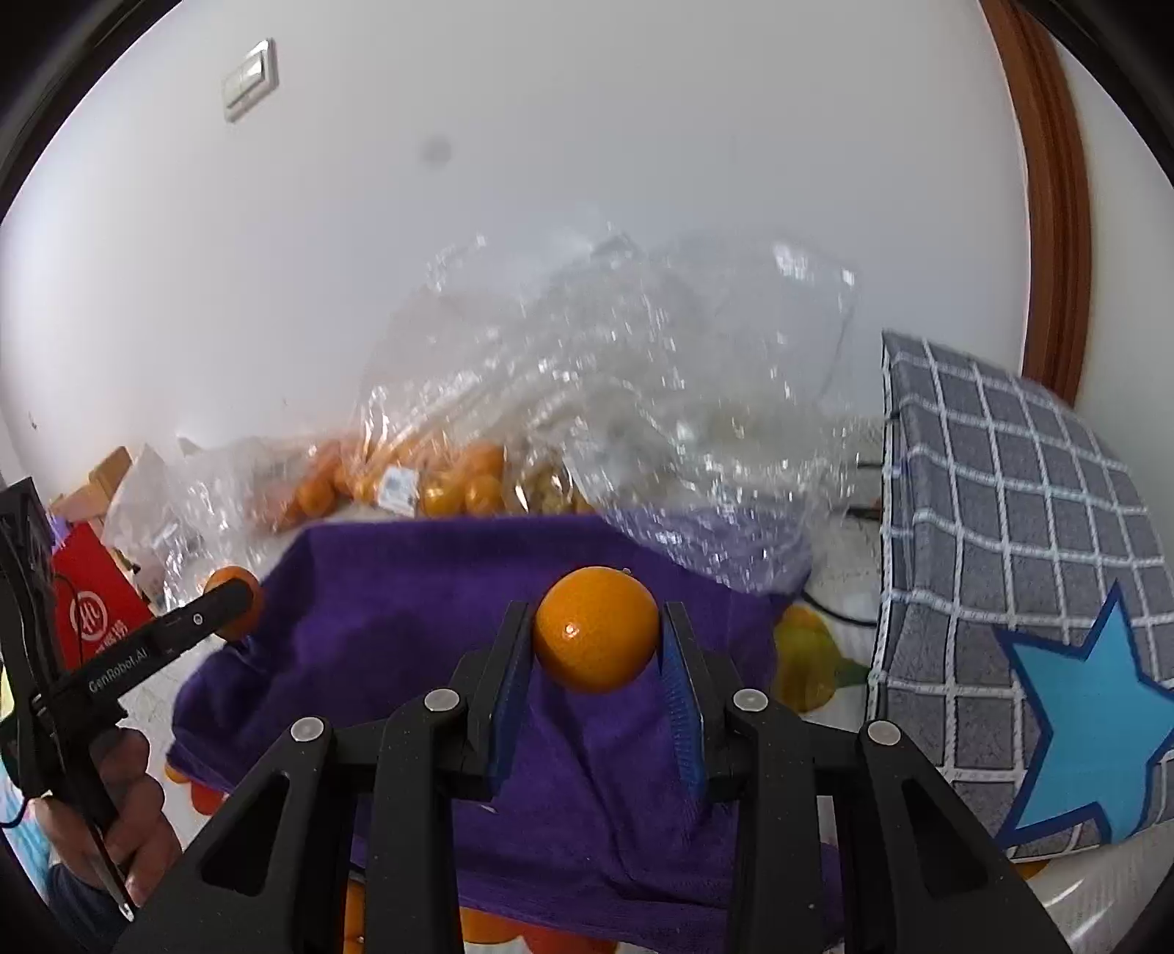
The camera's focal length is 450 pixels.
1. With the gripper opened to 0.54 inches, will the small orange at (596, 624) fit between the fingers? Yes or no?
no
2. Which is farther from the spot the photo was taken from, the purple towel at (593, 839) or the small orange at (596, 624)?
purple towel
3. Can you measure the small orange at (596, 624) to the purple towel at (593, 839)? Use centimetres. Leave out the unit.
11.3
